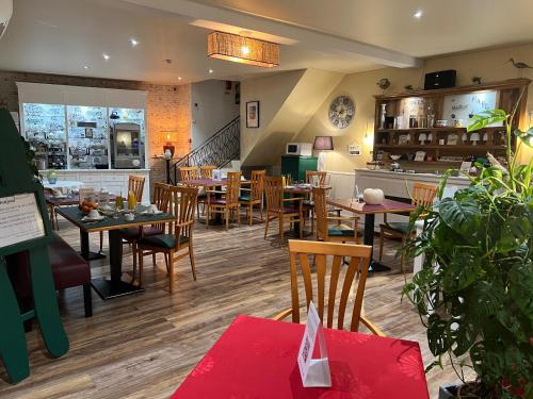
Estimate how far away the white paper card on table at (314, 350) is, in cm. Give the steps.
Edge pixels: (311, 302), (326, 387)
Physical size ≈ 27.3 cm
Size in pixels = √((326 − 311)² + (387 − 302)²) = 86 px
Focal length ≈ 390 px
Distance from the camera = focal length × physical size ÷ size in pixels = 390 × 27.3 ÷ 86 = 123.8 cm
